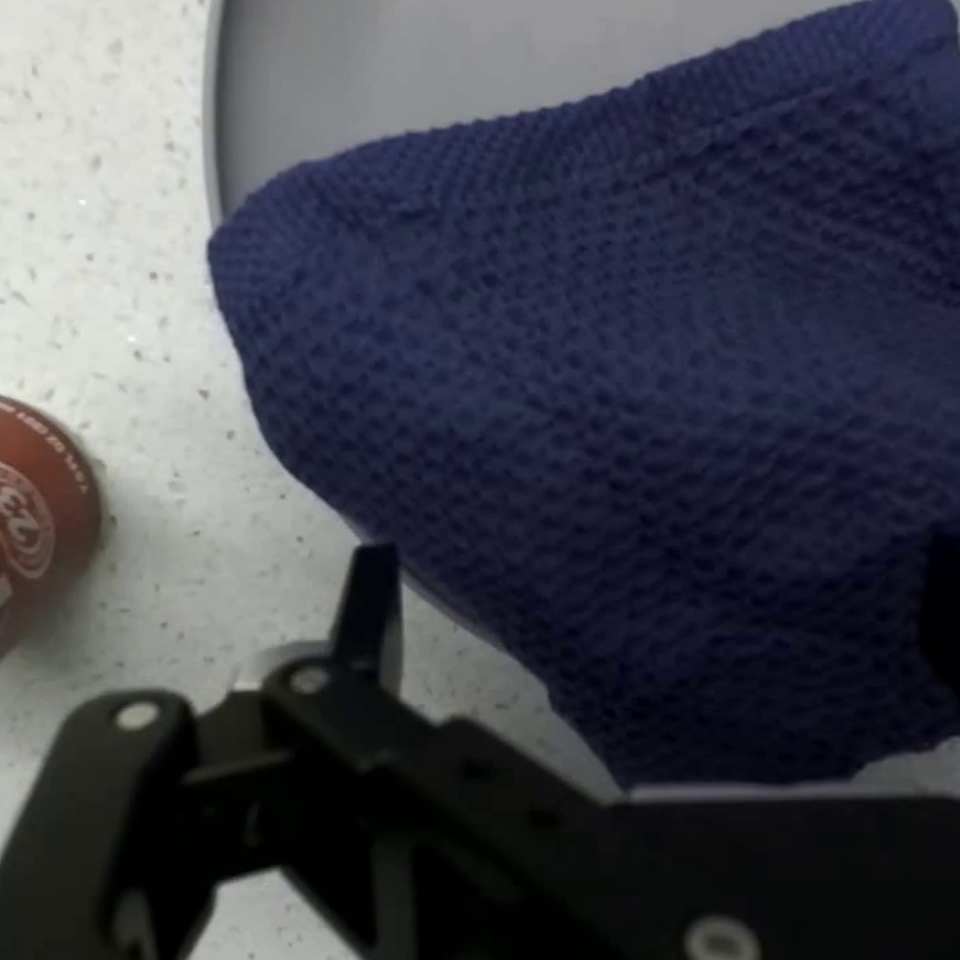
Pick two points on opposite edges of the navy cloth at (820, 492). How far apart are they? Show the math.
True span ≈ 14.7 cm
Opposite edges: (695, 61), (895, 751)
Span in the image = sqrt((895 - 695)^2 + (751 - 61)^2) = 718 px
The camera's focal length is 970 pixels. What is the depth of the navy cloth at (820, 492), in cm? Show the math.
Depth = focal length * true span / span in the image = 970 * 14.7 / 718 = 19.9 cm
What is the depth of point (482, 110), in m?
0.211
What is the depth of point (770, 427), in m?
0.176
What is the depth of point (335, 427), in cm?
18.8
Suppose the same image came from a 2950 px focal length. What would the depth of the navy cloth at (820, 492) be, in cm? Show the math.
Depth = focal length * true span / span in the image = 2950 * 14.7 / 718 = 60.4 cm
